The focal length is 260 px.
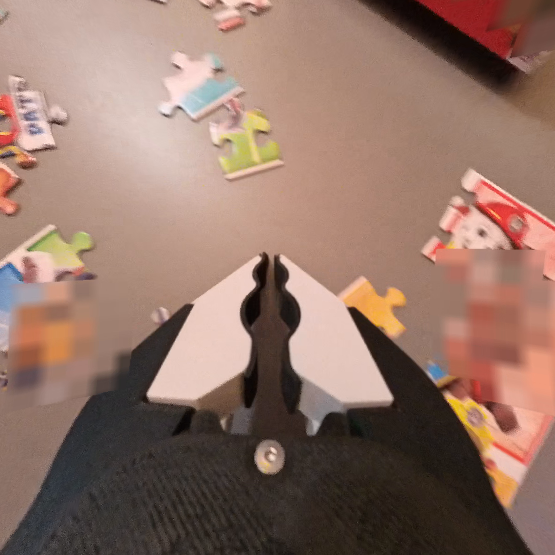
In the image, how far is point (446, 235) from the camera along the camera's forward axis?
0.545ft

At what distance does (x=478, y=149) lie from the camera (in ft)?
0.568

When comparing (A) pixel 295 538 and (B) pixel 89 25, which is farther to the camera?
(B) pixel 89 25

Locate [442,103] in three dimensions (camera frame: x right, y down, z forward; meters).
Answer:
(0.110, -0.116, 0.174)

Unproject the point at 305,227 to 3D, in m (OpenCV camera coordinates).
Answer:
(0.017, -0.031, 0.160)

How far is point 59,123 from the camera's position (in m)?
0.154

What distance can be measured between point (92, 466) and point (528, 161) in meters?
0.265

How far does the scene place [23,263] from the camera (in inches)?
5.70

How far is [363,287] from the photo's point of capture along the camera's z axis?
0.159 metres

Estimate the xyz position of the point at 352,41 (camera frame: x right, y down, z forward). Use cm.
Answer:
(5.0, -15.8, 17.4)

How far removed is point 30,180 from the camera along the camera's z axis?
0.493ft

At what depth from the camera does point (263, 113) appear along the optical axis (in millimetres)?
165

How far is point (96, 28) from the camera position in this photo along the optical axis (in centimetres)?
16.2

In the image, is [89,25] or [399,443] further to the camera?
[89,25]

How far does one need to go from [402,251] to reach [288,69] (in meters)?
0.140

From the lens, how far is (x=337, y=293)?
0.517 feet

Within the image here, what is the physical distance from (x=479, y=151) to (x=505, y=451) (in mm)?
187

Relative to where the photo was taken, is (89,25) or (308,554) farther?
(89,25)

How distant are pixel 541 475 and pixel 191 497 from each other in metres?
0.218

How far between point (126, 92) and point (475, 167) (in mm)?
229
